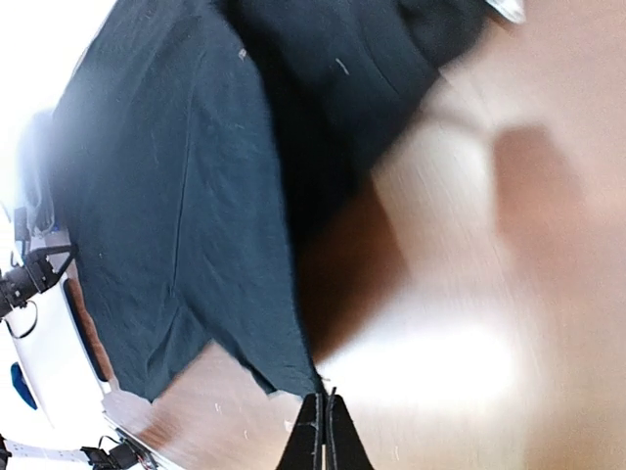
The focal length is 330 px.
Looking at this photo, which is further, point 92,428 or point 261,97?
point 92,428

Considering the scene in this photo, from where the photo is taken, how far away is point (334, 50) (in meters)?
0.171

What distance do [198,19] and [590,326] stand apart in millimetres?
345

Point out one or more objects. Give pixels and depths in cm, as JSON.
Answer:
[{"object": "black cloth", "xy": [176, 196], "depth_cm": 27.3}]

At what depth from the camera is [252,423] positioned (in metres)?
0.288

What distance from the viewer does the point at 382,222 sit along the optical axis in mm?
179

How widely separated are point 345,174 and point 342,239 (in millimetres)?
38

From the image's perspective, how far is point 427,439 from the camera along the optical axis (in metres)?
0.188

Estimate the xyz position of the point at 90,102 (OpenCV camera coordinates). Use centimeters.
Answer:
(-31.7, -18.2, 36.3)

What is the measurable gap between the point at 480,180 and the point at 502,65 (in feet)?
0.194

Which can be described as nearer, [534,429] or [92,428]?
[534,429]

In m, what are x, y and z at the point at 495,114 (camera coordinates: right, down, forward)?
(0.085, -0.057, 0.136)

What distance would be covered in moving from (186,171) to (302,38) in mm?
145

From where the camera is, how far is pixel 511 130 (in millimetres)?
134

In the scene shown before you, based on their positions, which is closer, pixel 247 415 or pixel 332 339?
pixel 332 339

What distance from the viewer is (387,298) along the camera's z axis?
0.611 feet

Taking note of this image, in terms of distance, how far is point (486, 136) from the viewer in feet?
0.463

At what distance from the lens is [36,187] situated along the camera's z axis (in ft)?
1.508
